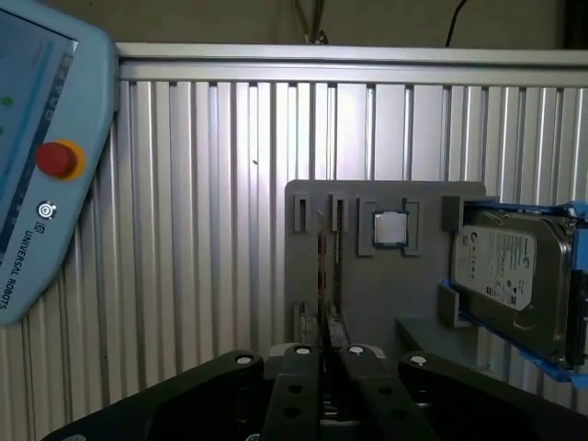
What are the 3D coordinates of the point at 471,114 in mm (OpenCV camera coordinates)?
(182, -113, 370)

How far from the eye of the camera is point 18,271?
0.333 meters

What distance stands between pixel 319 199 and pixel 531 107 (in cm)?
24.1

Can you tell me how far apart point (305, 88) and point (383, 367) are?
31.2 cm

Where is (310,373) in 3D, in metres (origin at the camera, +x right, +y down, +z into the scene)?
(0.004, 0.039, 0.095)

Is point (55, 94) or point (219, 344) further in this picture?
point (219, 344)

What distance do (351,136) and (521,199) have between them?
7.59 inches

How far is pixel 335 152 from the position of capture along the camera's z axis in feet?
1.206

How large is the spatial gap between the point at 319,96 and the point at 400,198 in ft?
0.430

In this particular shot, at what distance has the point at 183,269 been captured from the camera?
37.2 cm

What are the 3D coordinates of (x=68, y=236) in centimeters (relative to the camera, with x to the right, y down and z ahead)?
(-21.2, 1.1, 33.7)

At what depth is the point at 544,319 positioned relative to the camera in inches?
9.64

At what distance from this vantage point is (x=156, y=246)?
0.369 m

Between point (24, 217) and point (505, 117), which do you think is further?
point (505, 117)

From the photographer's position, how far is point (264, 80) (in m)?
0.360

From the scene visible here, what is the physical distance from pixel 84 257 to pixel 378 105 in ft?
1.101

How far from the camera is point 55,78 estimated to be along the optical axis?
0.323 meters

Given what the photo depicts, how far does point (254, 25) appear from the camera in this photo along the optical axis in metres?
1.050

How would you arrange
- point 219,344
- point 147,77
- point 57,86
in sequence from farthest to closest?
point 219,344
point 147,77
point 57,86

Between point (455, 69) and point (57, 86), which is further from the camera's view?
point (455, 69)

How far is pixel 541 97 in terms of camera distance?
0.371 meters

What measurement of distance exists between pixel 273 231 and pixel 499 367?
11.43 inches

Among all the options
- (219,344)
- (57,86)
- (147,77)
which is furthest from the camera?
(219,344)
